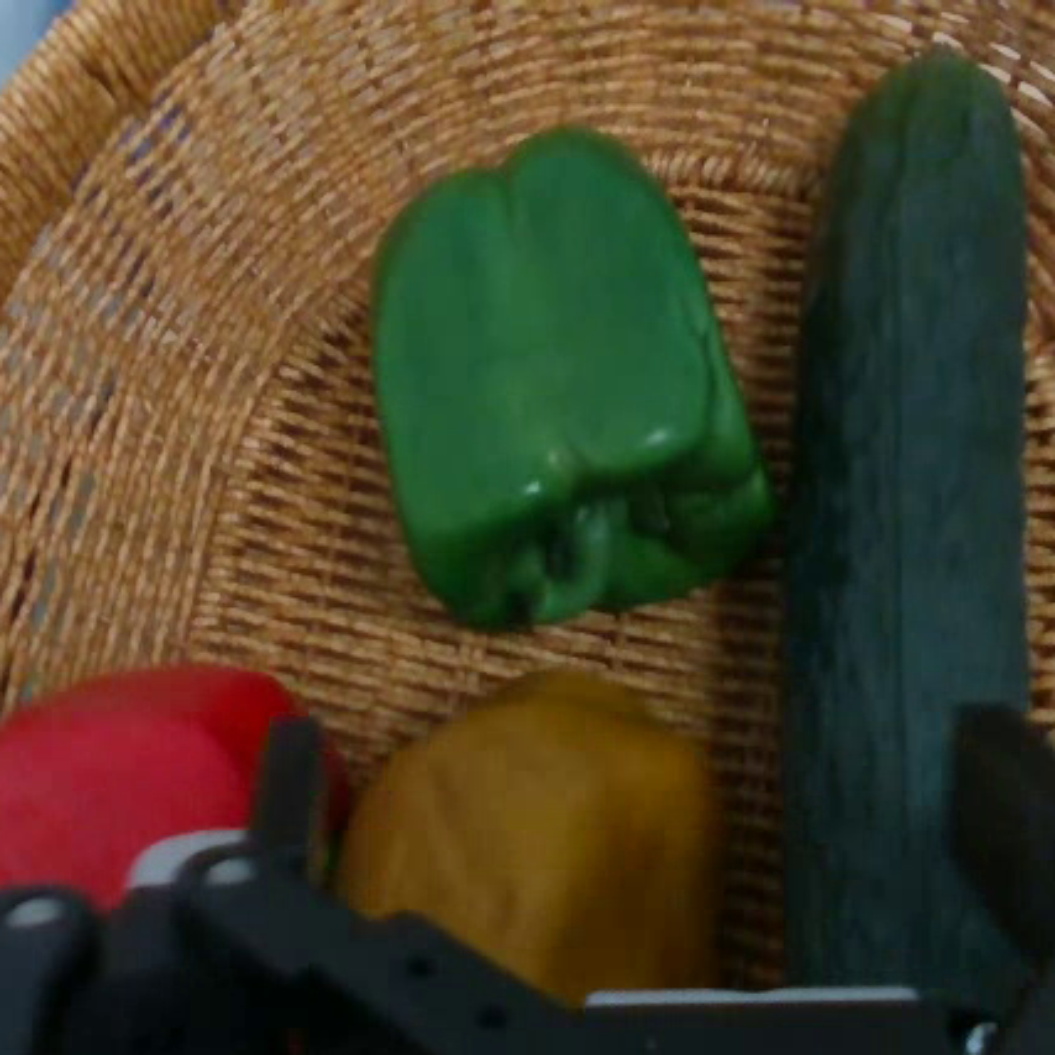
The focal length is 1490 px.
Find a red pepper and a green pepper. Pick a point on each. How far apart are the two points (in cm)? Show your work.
Red pepper: pixel (80, 791), depth ≈ 23.7 cm
Green pepper: pixel (564, 374), depth ≈ 24.8 cm
Difference in the image plane ≈ 10.3 cm
Depth difference = 24.8 - 23.7 = 1.1 cm
Straight-line distance = √(difference in the image plane² + depth difference²) = √(10.3² + 1.1²) = 10.4 cm
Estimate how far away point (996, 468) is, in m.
0.249
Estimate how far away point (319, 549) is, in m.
0.311
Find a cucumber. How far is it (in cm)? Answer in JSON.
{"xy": [910, 495], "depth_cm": 24.5}
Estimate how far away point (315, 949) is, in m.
0.121
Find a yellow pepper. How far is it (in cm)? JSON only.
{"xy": [547, 826], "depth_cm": 23.1}
